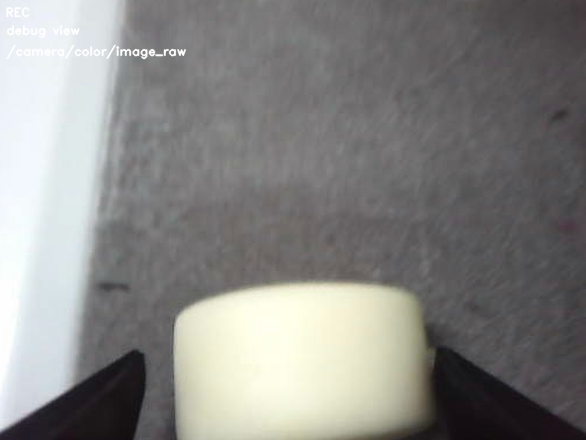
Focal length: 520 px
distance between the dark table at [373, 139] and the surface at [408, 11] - 5.7 centimeters.
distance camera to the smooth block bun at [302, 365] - 10.7 centimeters.
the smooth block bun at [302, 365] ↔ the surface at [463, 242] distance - 7.8 centimeters.
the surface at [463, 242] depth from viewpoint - 16.2 centimeters.
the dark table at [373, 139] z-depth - 17.5 centimeters.
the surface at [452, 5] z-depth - 19.8 centimeters.
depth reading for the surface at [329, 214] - 16.3 centimeters.
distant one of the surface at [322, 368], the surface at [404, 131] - The surface at [404, 131].
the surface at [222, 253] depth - 15.7 centimeters.
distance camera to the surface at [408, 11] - 19.6 centimeters.
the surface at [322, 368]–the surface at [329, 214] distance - 6.5 centimeters.
